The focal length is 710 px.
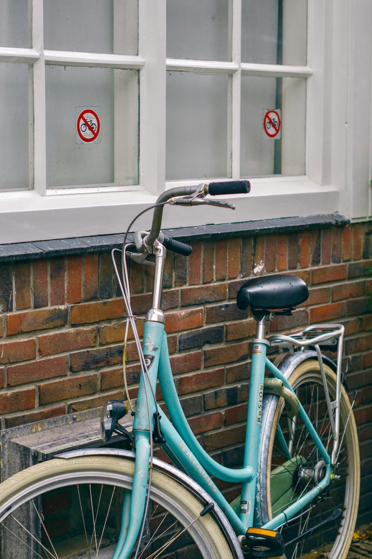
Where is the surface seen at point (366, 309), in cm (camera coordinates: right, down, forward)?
(89, 15, 349)

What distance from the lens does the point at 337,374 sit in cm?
296

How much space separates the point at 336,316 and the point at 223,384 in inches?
29.9

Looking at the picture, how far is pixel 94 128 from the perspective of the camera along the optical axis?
2621 millimetres

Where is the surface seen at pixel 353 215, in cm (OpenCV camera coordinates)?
(79, -30, 333)

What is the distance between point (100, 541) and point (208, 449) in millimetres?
852

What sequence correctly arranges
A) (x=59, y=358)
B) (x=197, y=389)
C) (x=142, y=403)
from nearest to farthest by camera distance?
(x=142, y=403), (x=59, y=358), (x=197, y=389)

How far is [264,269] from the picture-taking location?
3.02 metres

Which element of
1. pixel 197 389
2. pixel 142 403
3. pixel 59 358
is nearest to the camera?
pixel 142 403

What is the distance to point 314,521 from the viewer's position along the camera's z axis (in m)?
3.29

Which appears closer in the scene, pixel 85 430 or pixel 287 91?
pixel 85 430

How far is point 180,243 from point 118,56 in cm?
84

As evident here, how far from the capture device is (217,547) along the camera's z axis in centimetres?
203

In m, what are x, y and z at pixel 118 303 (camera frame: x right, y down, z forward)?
(-0.24, 0.08, 2.51)

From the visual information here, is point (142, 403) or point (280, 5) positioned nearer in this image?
point (142, 403)

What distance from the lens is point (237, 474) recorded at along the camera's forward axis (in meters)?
2.44

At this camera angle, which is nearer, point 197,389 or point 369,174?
point 197,389

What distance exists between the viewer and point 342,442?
3496 mm

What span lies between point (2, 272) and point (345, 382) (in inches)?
64.8

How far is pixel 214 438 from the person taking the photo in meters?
2.91

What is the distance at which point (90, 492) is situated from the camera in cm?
219

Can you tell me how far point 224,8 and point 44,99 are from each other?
1033 millimetres

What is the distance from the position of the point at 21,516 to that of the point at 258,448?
2.87ft
